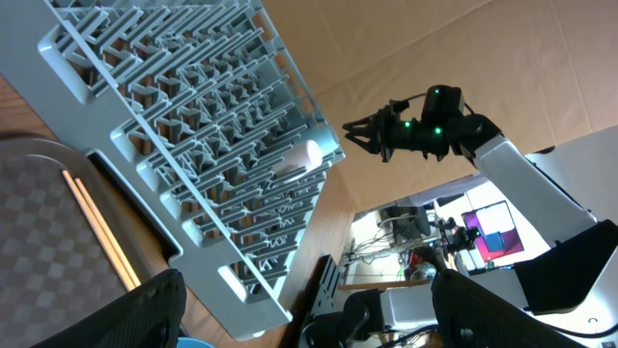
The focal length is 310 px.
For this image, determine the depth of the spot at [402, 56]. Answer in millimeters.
837 millimeters
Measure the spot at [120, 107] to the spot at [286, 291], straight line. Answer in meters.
0.408 meters
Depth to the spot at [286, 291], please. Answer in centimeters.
56.6 centimeters
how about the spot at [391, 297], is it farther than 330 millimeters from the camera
yes
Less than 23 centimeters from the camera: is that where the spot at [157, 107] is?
no
